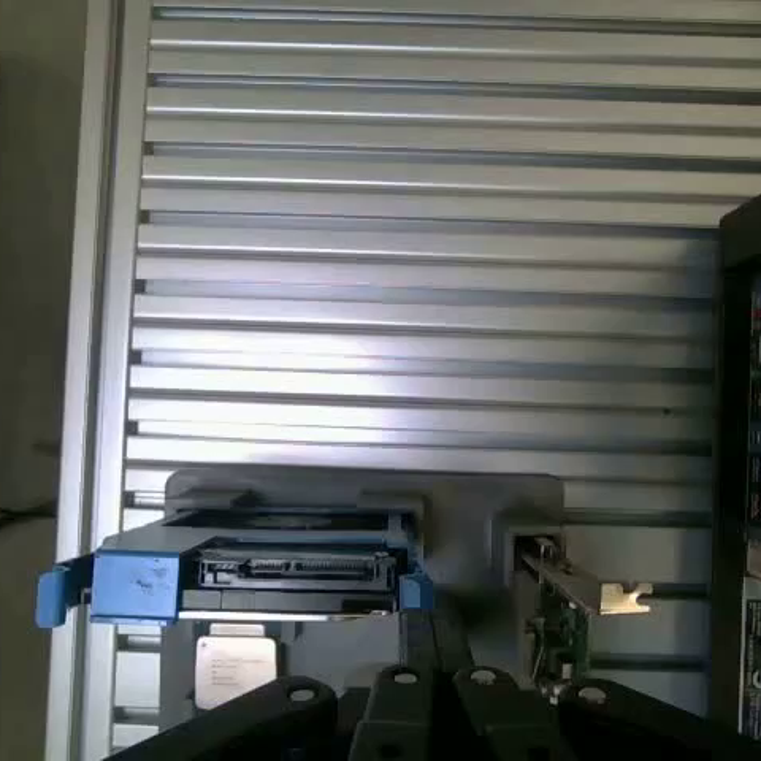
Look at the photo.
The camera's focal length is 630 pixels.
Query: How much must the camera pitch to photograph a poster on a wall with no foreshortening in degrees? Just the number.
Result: 87
